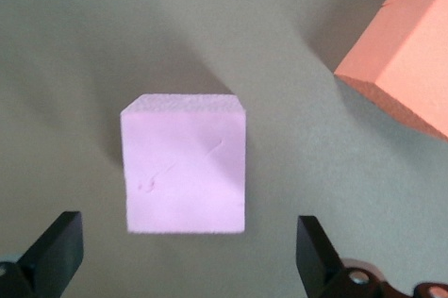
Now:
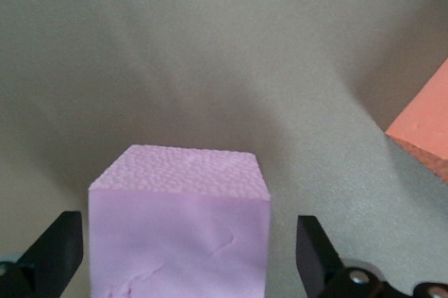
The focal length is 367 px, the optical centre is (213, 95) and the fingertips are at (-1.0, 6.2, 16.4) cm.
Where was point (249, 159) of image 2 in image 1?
[232, 97]
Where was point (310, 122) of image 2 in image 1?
[277, 68]
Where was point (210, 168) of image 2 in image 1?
[203, 102]
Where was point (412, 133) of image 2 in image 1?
[350, 70]
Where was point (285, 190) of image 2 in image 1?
[261, 122]
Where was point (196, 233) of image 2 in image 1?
[196, 140]
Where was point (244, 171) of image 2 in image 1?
[228, 102]
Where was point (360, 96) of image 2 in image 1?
[313, 46]
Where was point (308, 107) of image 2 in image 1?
[275, 57]
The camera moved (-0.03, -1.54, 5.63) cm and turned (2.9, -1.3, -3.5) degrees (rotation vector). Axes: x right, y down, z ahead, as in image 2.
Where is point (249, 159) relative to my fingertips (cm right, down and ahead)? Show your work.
In image 1: (232, 97)
Lens distortion: small
With the camera's turn undone = (232, 97) rotated by (-2.9, 1.3, 3.5) degrees = (240, 117)
Shift in y = 117 - 159 = -42 px
Pixels from centre = 117 - 95 = 22 px
Depth = (focal length * move down - pixels from centre * move ahead) / shift = (367 * (-1.54) - 22 * 5.63) / (-42) = (-565.18 - 123.86) / (-42) = -689.04 / (-42) = 16.4 cm
Right of the camera = (x - centre x) * depth / focal length = (249 - 213) * 16.4 / 367 = 1.6 cm
Down from the camera = (y - centre y) * depth / focal length = (159 - 95) * 16.4 / 367 = 2.9 cm
From the fingertips = (right, down, depth) - fingertips = (1.6, 2.9, 16.4) - (-1.0, 6.2, 16.4) = (2.6, -3.3, 0.0) cm
Would closing now pinch that exact spot? no
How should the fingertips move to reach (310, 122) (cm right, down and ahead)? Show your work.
In image 1: (277, 68)
Lens distortion: small
With the camera's turn undone = (277, 68) rotated by (-2.9, 1.3, 3.5) degrees = (286, 91)
Shift in y = 91 - 122 = -31 px
Pixels from centre = 91 - 95 = -4 px
Depth = (focal length * move down - pixels from centre * move ahead) / shift = (367 * (-1.54) - (-4) * 5.63) / (-31) = (-565.18 - (-22.52)) / (-31) = -542.66 / (-31) = 17.5 cm
Right of the camera = (x - centre x) * depth / focal length = (310 - 213) * 17.5 / 367 = 4.6 cm
Down from the camera = (y - centre y) * depth / focal length = (122 - 95) * 17.5 / 367 = 1.3 cm
From the fingertips = (right, down, depth) - fingertips = (4.6, 1.3, 17.5) - (-1.0, 6.2, 16.4) = (5.6, -4.9, 1.1) cm
Would closing now pinch that exact spot? no
